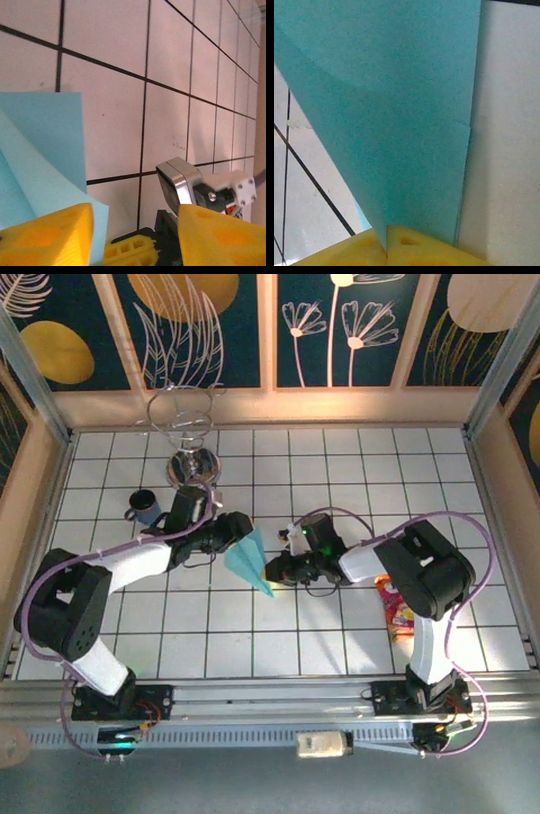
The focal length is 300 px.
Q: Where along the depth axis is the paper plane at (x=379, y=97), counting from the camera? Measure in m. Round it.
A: 0.07 m
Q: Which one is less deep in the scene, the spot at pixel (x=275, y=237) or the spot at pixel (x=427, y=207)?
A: The spot at pixel (x=427, y=207)
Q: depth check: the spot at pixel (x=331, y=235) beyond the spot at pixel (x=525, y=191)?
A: Yes
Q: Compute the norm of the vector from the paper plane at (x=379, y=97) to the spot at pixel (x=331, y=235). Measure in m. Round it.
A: 0.10 m
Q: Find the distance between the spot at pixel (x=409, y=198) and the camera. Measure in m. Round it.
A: 0.08 m
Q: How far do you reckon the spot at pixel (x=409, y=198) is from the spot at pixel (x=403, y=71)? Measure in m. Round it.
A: 0.03 m
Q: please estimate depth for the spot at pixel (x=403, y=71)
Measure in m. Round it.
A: 0.07 m
